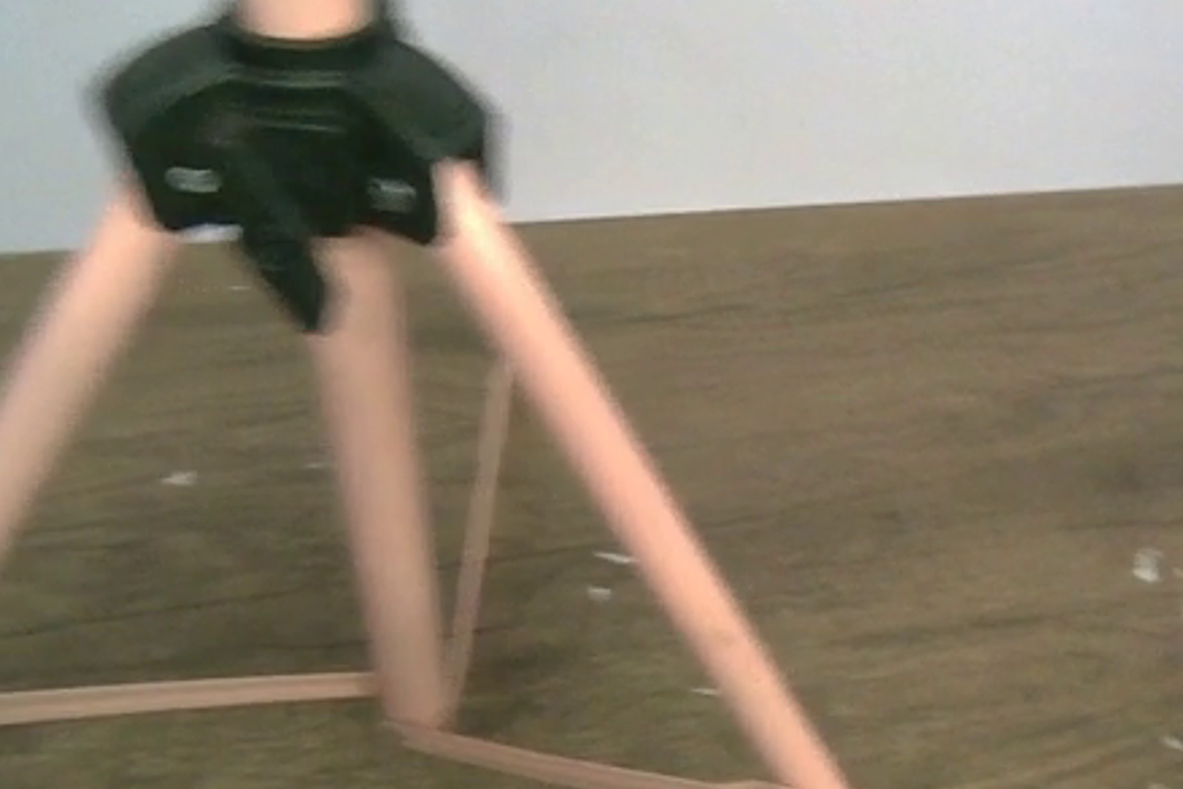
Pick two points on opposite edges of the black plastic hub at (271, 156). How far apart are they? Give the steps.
Real size ≈ 4.9 cm
Endpoints: (176, 232), (412, 46)
Apparent size = sqrt((412 - 176)^2 + (232 - 46)^2) = 300 px
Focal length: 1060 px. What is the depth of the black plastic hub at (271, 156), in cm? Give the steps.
Depth = focal length * real size / apparent size = 1060 * 4.9 / 300 = 17.3 cm
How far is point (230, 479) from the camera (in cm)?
44.0
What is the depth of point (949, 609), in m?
0.442
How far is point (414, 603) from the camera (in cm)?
27.8
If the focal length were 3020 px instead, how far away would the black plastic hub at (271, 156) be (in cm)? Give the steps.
Depth = focal length * real size / apparent size = 3020 * 4.9 / 300 = 49.3 cm
